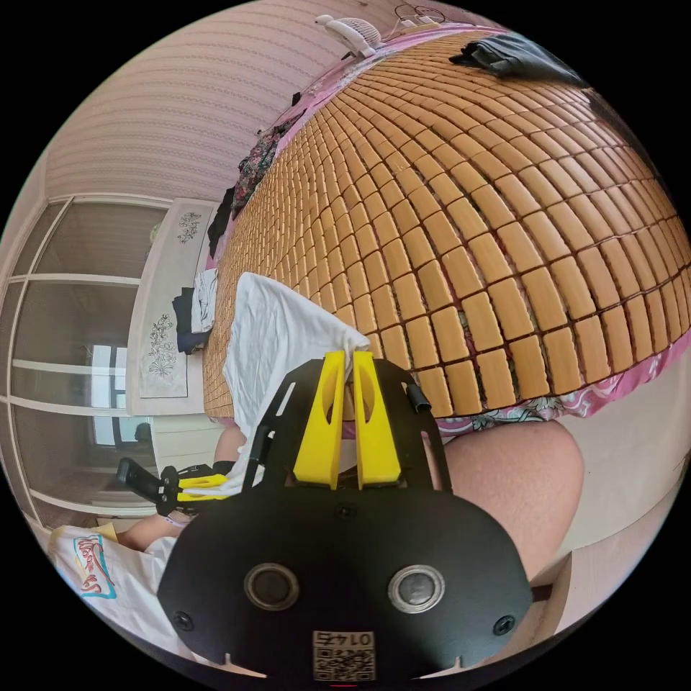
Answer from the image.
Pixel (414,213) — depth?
14.7 centimetres
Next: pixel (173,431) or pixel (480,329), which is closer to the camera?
pixel (480,329)
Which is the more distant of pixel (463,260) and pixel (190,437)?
pixel (190,437)
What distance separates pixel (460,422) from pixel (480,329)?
7.9 centimetres
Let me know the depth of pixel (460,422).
14.6 centimetres
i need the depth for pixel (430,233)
13.7 centimetres
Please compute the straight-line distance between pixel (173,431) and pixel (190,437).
12.2 centimetres
